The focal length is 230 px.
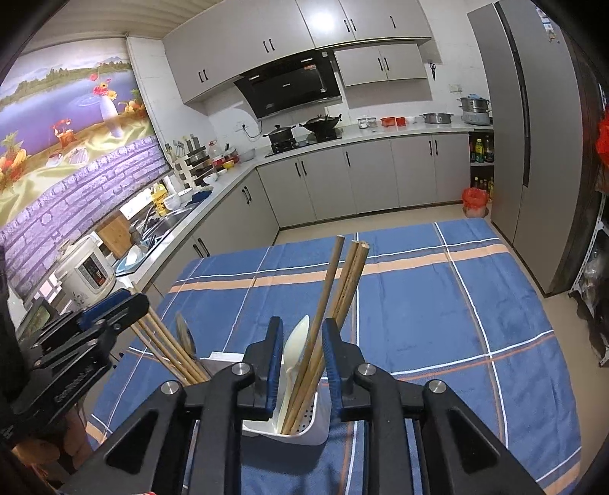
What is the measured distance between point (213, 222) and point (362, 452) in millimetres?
1340

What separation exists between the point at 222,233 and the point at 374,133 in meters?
1.48

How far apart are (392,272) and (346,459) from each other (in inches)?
11.98

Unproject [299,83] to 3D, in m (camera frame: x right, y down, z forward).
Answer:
(-0.006, -1.655, 1.680)

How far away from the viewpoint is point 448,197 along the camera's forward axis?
180.9cm

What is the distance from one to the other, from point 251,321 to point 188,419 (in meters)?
0.34

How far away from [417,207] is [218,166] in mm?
1986

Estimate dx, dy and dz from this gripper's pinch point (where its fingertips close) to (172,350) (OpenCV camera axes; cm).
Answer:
(-13.9, 5.8, 8.5)

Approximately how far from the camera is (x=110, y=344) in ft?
0.35

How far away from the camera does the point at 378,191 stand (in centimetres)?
193.5

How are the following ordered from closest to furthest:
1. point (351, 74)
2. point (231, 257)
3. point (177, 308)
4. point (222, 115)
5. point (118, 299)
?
point (118, 299)
point (177, 308)
point (231, 257)
point (351, 74)
point (222, 115)

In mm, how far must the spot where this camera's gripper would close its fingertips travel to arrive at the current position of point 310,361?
66

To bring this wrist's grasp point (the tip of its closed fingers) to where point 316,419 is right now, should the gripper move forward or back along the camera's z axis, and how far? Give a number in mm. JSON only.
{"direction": "forward", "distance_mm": 36}

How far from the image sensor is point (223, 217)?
1.41 meters

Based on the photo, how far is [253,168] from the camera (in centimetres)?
191.4

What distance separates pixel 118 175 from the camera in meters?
1.12

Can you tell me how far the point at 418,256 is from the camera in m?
0.40

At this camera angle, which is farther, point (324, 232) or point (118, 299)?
point (324, 232)

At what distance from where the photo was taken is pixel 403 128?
1.68 meters

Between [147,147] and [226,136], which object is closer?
[147,147]

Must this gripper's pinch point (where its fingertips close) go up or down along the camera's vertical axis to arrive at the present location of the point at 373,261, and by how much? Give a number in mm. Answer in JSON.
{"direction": "up", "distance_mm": 41}

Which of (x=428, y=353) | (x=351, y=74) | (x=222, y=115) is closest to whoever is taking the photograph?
(x=428, y=353)

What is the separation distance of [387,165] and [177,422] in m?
2.08

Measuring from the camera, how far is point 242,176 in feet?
5.53

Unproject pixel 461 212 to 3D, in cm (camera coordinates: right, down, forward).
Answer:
(145.8, -46.5, 171.7)

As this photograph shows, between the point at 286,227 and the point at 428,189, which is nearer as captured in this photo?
the point at 428,189

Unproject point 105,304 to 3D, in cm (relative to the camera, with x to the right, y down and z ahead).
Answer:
(-16.5, 3.5, 14.4)
